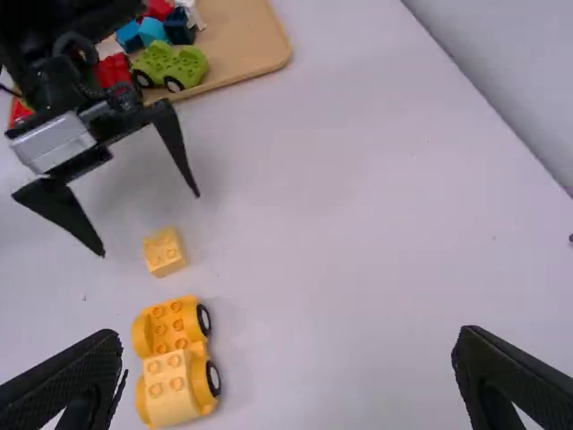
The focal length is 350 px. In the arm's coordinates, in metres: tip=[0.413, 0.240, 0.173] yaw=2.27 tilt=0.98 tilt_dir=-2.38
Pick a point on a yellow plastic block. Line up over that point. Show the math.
Yellow plastic block: at (166, 257)
Going straight down, the gripper lands at: (317, 394)
Error right in the image ≈ -0.136 m
Error up in the image ≈ 0.115 m
Image right, in the arm's axes = (cos(yaw), sin(yaw)) = (cos(2.27), sin(2.27)) = (-0.644, 0.765)
Image up, in the arm's axes = (-sin(yaw), cos(yaw)) = (-0.765, -0.644)
Move = error right × image right + error up × image up = -0.136 × (-0.644, 0.765) + 0.115 × (-0.765, -0.644) = (0.000, -0.178) m
Target = tip + move = (0.413, 0.240) + (0.000, -0.178) = (0.413, 0.062) m
Distance to move = √(0.000² + (-0.178)²) = 0.178 m
Already lined up (within 0.02 m)? 0.178 ≥ 0.02, so no
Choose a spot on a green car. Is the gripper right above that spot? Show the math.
Green car: at (162, 64)
Going straight down, the gripper lands at: (317, 394)
Error right in the image ≈ -0.179 m
Error up in the image ≈ 0.376 m
Image right, in the arm's axes = (cos(yaw), sin(yaw)) = (cos(2.27), sin(2.27)) = (-0.644, 0.765)
Image up, in the arm's axes = (-sin(yaw), cos(yaw)) = (-0.765, -0.644)
Move = error right × image right + error up × image up = -0.179 × (-0.644, 0.765) + 0.376 × (-0.765, -0.644) = (-0.172, -0.379) m
Target = tip + move = (0.413, 0.240) + (-0.172, -0.379) = (0.241, -0.139) m
Distance to move = √((-0.172)² + (-0.379)²) = 0.416 m
Lined up (within 0.02 m)? 0.416 ≥ 0.02, so no
